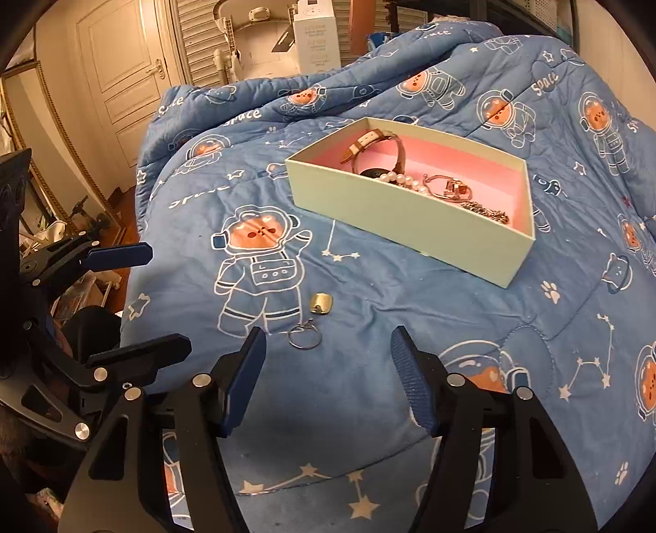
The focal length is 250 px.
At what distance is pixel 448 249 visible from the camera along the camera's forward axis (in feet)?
0.530

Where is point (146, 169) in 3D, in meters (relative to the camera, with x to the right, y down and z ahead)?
(-0.337, -0.175, 0.354)

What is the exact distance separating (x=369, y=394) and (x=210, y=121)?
46.5cm

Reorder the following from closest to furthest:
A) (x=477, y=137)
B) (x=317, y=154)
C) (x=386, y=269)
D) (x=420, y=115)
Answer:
(x=386, y=269) < (x=317, y=154) < (x=477, y=137) < (x=420, y=115)

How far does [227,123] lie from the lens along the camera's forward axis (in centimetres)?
37.1

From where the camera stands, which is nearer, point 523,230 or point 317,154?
point 523,230

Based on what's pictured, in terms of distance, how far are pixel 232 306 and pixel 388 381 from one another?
10.5cm

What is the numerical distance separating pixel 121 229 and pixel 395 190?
1.906m

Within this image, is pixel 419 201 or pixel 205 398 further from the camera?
pixel 419 201

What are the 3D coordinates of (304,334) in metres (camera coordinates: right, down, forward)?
(-0.013, 0.040, 0.141)

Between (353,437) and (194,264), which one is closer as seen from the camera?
(353,437)

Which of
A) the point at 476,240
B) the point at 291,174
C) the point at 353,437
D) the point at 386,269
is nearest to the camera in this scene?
the point at 353,437

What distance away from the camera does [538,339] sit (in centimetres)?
12.1

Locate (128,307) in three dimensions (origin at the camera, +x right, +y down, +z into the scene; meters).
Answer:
(-0.167, 0.036, 0.160)

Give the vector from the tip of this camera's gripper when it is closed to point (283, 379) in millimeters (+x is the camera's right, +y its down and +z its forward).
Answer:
(-24, 24, -7)

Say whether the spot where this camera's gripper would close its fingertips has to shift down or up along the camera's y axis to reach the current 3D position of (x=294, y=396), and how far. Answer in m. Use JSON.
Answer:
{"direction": "down", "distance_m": 0.031}

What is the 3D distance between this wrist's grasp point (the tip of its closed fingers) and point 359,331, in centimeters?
2.1

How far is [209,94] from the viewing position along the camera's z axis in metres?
0.334

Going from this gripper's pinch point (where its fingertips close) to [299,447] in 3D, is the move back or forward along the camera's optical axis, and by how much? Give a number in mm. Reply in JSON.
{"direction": "back", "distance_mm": 32}

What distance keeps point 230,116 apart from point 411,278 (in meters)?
0.417

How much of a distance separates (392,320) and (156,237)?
22.9 centimetres

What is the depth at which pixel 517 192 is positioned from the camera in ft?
0.661

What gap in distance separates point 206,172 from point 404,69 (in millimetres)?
378

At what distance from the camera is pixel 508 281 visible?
0.470ft

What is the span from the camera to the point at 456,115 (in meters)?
0.313

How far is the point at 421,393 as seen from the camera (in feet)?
0.244

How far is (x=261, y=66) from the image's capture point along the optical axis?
103.3 cm
